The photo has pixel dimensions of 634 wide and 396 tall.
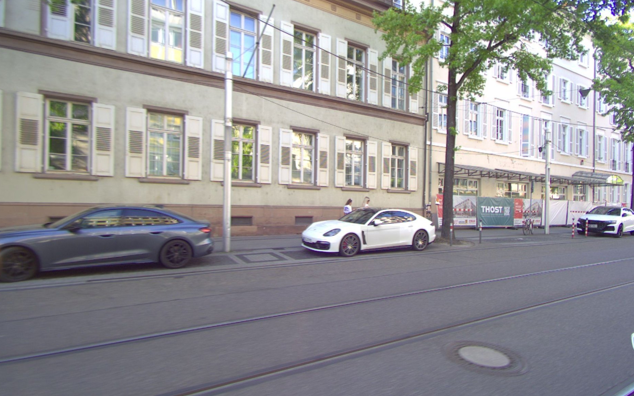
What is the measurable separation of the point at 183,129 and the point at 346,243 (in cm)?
747

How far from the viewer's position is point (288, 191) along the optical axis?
49.2 ft

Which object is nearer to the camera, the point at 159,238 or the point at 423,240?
the point at 159,238

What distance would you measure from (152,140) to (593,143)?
3543 cm

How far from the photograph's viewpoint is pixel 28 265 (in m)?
6.77

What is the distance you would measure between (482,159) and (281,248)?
16847 mm

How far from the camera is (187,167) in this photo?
506 inches

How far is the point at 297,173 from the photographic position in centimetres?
1564

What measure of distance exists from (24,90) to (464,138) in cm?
2099

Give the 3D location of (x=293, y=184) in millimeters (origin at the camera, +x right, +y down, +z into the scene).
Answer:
(-1051, -580, 15002)

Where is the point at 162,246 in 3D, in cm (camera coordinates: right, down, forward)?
(-361, 108, 790)

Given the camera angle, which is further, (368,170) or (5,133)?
(368,170)

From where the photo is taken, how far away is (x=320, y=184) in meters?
15.8

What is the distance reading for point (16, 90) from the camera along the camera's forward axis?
1037cm

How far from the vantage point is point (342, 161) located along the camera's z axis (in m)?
16.4

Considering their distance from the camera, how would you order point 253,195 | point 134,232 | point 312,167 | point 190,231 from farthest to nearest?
point 312,167 > point 253,195 > point 190,231 > point 134,232

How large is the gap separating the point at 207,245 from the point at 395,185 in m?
12.2

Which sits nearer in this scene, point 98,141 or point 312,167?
point 98,141

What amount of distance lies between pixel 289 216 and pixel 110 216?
8.01 metres

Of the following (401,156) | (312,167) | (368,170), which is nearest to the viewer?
(312,167)

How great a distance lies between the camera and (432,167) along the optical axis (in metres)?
19.5

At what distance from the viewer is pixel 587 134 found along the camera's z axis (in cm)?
2925

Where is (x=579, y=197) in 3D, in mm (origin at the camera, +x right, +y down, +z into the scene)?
(22809, -27, 28971)
